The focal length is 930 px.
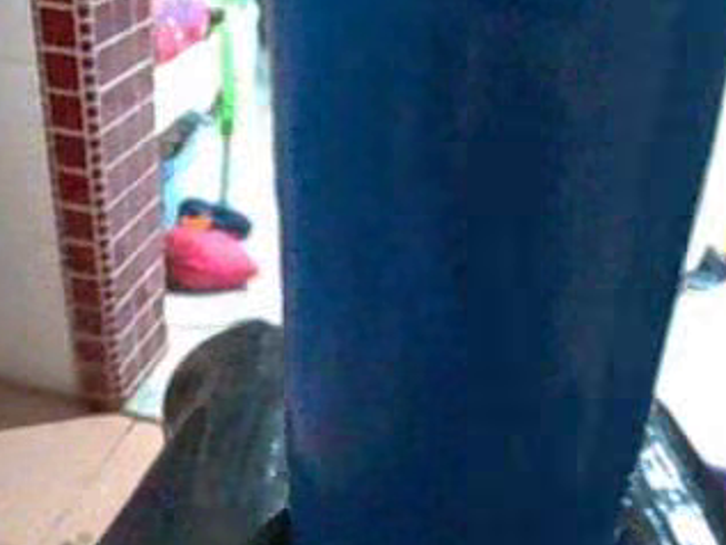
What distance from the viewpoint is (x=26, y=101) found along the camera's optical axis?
108.0 cm

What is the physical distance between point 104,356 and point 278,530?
1.216m

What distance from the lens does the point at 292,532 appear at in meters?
0.062

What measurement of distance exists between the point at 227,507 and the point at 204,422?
0.011m

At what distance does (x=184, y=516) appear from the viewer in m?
0.062

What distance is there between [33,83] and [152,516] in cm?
109.3

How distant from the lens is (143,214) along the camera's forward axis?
1224mm

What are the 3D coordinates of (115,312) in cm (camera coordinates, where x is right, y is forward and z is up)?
(-32.4, 119.6, -5.3)

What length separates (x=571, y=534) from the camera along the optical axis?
5.7 centimetres

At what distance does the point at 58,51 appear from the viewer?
1037 mm

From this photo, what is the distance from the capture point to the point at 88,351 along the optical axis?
1231 mm

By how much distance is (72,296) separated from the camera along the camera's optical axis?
1196mm

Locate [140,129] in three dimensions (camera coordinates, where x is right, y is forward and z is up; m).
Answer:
(-0.283, 1.176, 0.182)

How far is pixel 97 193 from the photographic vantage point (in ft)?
3.640

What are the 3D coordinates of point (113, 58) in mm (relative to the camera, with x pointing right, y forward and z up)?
(-291, 1077, 249)
